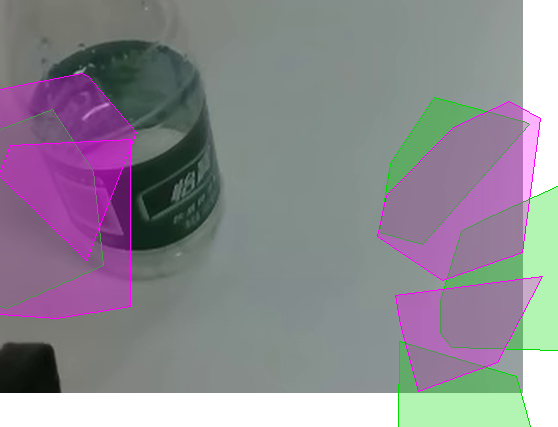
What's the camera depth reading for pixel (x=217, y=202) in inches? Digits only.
15.5
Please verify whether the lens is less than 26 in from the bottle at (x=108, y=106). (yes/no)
yes
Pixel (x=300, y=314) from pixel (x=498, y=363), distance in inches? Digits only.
2.9
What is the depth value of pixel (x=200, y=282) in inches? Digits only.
15.5
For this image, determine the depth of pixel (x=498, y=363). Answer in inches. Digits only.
14.2
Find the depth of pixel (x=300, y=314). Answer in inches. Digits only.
15.0
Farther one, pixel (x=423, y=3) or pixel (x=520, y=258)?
pixel (x=423, y=3)
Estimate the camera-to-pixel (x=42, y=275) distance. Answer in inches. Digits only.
15.8
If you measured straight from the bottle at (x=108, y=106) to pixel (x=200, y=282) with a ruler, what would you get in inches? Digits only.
3.7
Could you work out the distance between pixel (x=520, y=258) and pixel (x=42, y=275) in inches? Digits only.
7.2
